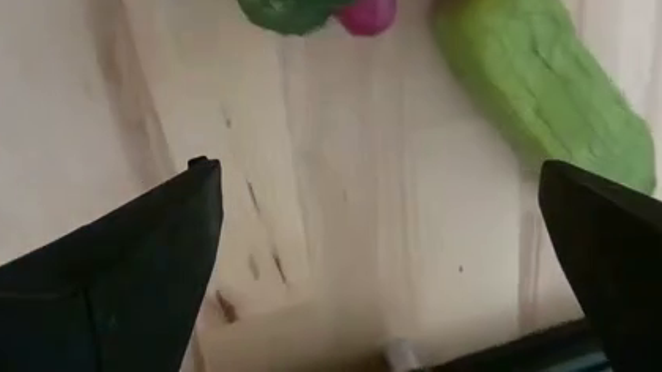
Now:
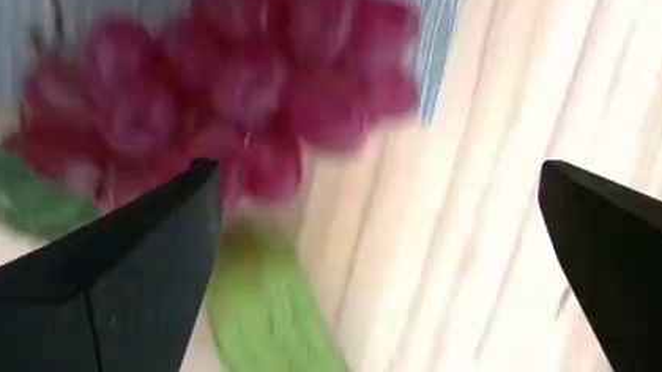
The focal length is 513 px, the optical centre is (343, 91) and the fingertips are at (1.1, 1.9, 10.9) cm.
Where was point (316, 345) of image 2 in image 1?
[577, 54]
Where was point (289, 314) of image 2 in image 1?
[549, 29]
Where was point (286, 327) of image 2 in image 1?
[549, 40]
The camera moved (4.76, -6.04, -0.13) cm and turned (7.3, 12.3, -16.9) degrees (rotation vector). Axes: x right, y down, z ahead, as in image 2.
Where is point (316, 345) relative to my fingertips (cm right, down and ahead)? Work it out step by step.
In image 1: (577, 54)
Lens distortion: small
Corrected for the turn = (577, 54) rotated by (-7.3, -12.3, 16.9) degrees = (448, 169)
Shift in y = 169 − 345 = -176 px
Pixels from centre = 169 − 91 = 78 px
Depth = (focal length × move down − pixels from centre × move ahead) ÷ shift = (513 × (-6.04) − 78 × (-0.13)) ÷ (-176) = (-3098.52 − (-10.14)) ÷ (-176) = -3088.38 ÷ (-176) = 17.5 cm
Right of the camera = (x − centre x) × depth ÷ focal length = (316 − 343) × 17.5 ÷ 513 = -0.9 cm
Down from the camera = (y − centre y) × depth ÷ focal length = (345 − 91) × 17.5 ÷ 513 = 8.7 cm
Offset = (right, down, depth) − fingertips = (-0.9, 8.7, 17.5) − (1.1, 1.9, 10.9) = (-2.0, 6.8, 6.6) cm
Between the fingers? no
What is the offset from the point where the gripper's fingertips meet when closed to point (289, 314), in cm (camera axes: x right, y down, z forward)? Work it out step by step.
In image 1: (549, 29)
Lens distortion: small
Corrected for the turn = (549, 29) rotated by (-7.3, -12.3, 16.9) degrees = (430, 139)
Shift in y = 139 − 314 = -175 px
Pixels from centre = 139 − 91 = 48 px
Depth = (focal length × move down − pixels from centre × move ahead) ÷ shift = (513 × (-6.04) − 48 × (-0.13)) ÷ (-175) = (-3098.52 − (-6.24)) ÷ (-175) = -3092.28 ÷ (-175) = 17.7 cm
Right of the camera = (x − centre x) × depth ÷ focal length = (289 − 343) × 17.7 ÷ 513 = -1.9 cm
Down from the camera = (y − centre y) × depth ÷ focal length = (314 − 91) × 17.7 ÷ 513 = 7.7 cm
Offset = (right, down, depth) − fingertips = (-1.9, 7.7, 17.7) − (1.1, 1.9, 10.9) = (-3.0, 5.8, 6.8) cm
Between the fingers? no
